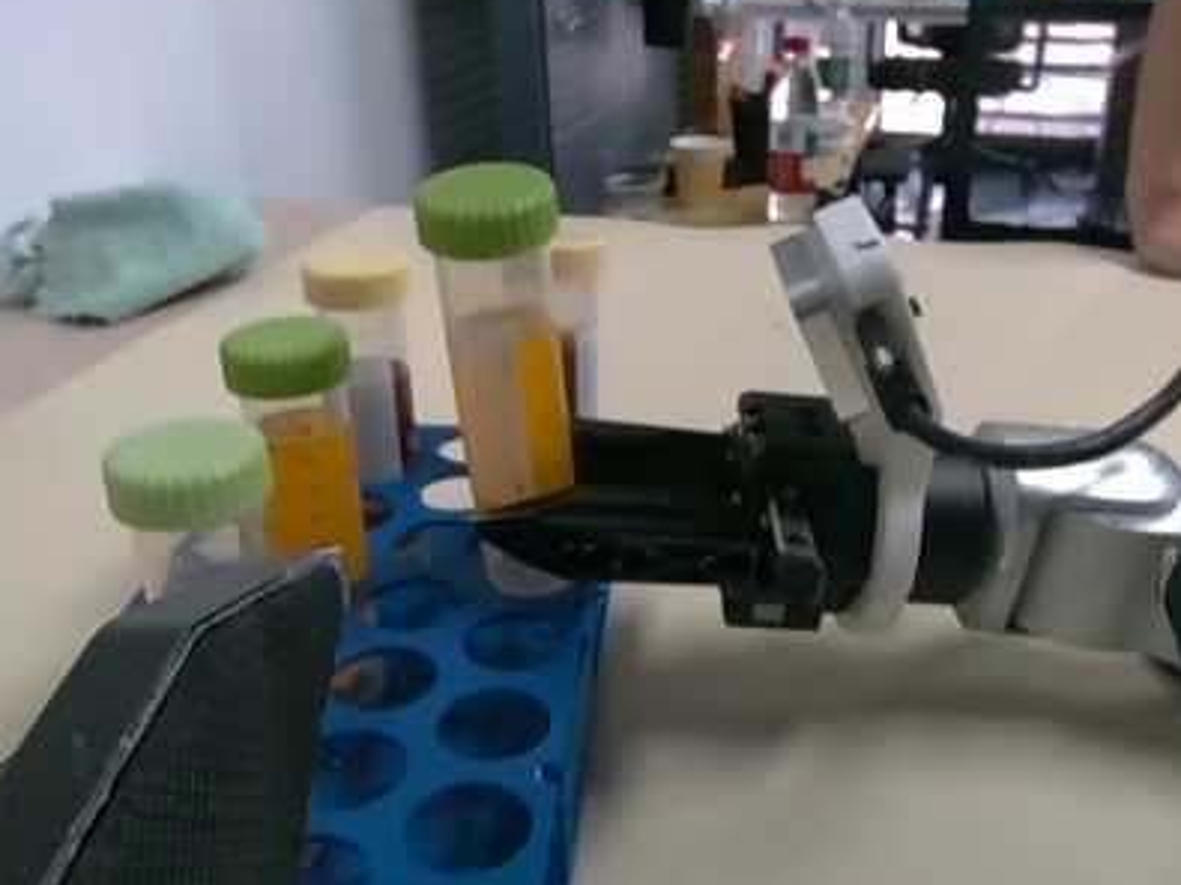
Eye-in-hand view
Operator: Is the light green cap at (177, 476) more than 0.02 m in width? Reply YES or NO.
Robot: YES
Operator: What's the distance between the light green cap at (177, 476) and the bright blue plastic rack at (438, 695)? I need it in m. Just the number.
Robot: 0.083
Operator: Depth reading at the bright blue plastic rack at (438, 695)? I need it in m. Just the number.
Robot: 0.290
